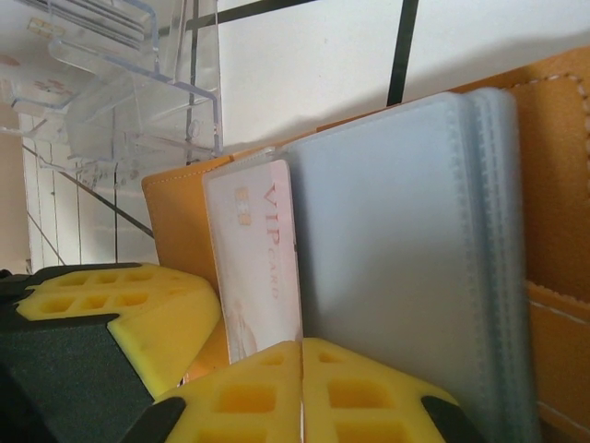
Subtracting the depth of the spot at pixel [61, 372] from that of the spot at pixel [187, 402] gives -4 centimetres.
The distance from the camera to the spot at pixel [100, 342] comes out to 11 centimetres.
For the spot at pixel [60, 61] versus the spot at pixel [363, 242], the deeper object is the spot at pixel [60, 61].
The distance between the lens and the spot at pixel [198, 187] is 13 centimetres.
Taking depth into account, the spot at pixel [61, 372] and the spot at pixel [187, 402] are 7 centimetres apart.
